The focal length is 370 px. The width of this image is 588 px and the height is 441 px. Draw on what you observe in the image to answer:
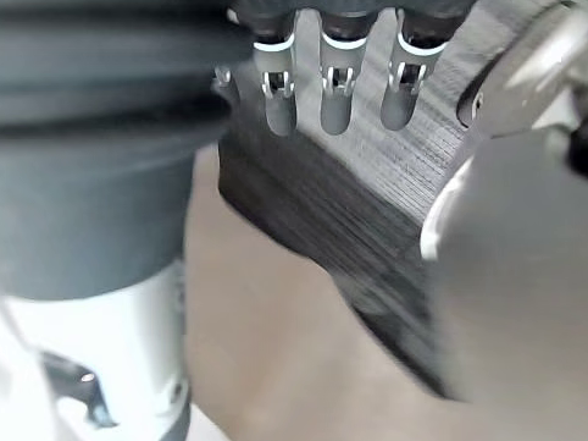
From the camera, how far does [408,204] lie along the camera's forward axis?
0.633 m

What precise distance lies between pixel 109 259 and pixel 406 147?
0.610m

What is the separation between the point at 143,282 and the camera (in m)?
0.070

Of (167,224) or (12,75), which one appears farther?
(167,224)

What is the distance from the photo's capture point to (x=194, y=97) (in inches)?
2.26

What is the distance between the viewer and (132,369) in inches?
3.04

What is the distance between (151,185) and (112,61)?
0.79 inches

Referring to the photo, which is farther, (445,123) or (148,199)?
(445,123)

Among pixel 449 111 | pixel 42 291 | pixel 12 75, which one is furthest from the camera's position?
pixel 449 111

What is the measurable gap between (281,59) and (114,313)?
116 mm

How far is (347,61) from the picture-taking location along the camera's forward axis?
155 millimetres

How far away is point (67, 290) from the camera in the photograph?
2.61 inches

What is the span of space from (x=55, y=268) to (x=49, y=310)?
0.033 ft

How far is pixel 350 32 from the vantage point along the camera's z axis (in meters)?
0.132

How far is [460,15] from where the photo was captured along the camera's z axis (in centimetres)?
8.9

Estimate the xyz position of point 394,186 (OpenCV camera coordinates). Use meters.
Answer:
(0.177, -0.060, 0.638)

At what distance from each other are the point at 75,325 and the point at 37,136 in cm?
3.7

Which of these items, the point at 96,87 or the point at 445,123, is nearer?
the point at 96,87

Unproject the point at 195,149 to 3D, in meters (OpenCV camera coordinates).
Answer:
(-0.016, -0.012, 0.060)

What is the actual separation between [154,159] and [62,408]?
0.198 ft

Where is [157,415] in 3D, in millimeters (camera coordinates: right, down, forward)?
(-31, 44, 86)

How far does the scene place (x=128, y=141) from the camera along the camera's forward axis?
2.11 inches

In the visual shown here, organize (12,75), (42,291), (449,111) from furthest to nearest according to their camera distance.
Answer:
(449,111), (42,291), (12,75)
